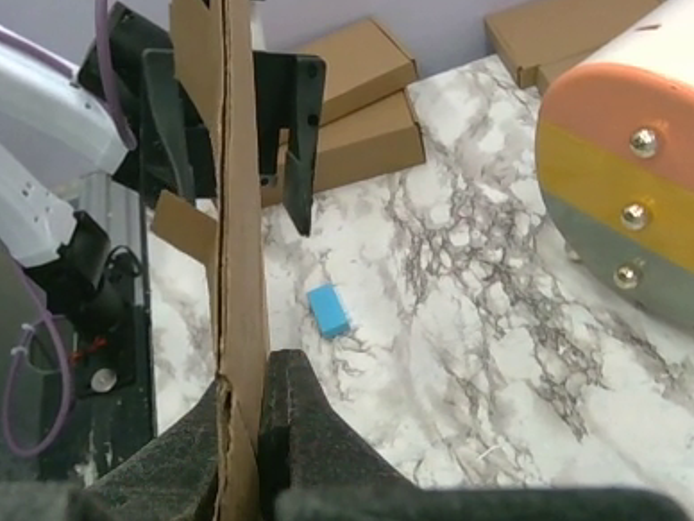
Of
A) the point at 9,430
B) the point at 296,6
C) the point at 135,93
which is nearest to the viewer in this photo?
the point at 135,93

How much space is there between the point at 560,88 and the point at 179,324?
468mm

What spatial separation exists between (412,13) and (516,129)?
0.735ft

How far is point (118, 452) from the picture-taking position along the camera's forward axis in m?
0.69

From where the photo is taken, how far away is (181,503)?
0.07m

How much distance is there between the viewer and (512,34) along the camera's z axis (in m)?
0.94

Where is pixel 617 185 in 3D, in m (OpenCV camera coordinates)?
(0.214, -0.059, 0.574)

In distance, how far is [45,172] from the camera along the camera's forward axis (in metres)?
0.99

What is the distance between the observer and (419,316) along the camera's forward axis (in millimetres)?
721

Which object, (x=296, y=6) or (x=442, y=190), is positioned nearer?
(x=442, y=190)

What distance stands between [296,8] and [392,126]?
219 mm

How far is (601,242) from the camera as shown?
63.6 centimetres

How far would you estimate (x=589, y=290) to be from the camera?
0.69m

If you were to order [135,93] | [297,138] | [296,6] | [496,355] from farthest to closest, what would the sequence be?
1. [296,6]
2. [496,355]
3. [135,93]
4. [297,138]

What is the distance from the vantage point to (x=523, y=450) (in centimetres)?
60.8

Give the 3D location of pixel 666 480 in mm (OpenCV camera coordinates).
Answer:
(251, 173, 566)

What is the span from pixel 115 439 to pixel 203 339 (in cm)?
13.9

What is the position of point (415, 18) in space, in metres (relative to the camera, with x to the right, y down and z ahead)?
(0.091, -0.323, 0.953)

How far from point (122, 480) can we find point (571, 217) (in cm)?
61.9

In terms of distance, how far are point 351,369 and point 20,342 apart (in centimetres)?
41.1

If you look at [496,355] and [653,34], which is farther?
[496,355]

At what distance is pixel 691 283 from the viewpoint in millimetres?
579

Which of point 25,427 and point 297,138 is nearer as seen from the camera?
point 297,138
